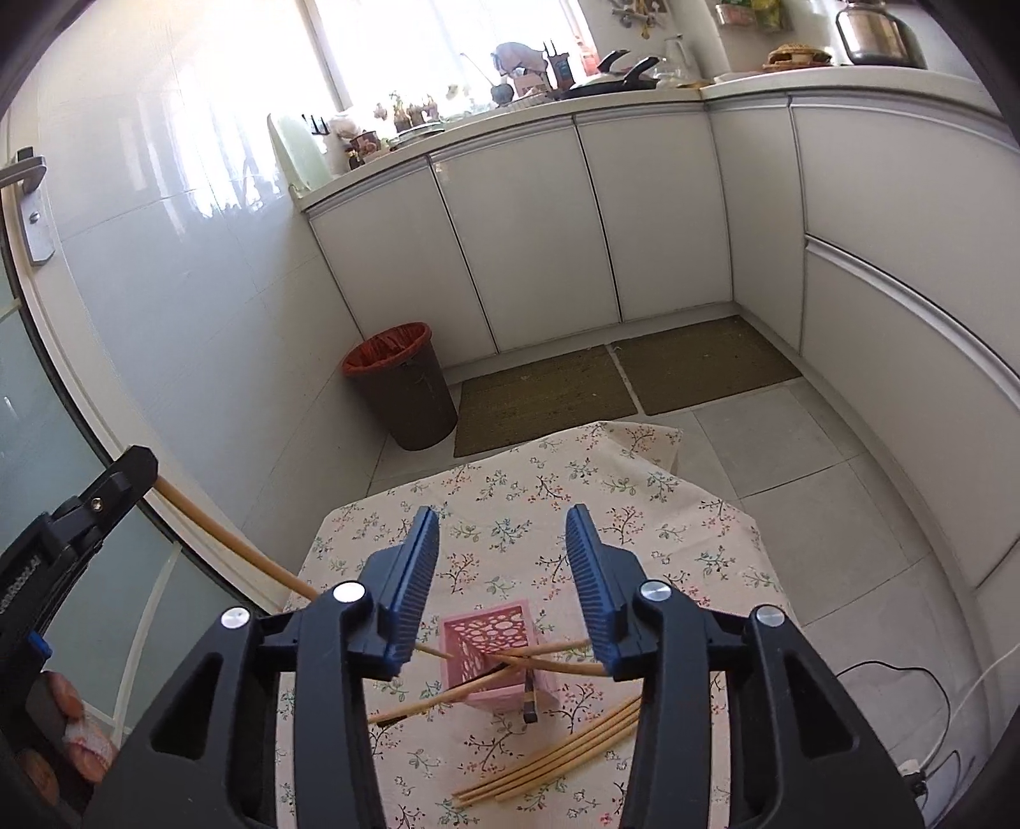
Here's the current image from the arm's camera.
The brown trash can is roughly 219 mm across.
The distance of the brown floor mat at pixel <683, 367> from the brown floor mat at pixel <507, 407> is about 530 mm.
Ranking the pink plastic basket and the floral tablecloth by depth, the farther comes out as the floral tablecloth.
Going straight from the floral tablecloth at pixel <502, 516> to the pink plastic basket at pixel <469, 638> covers 202 mm.
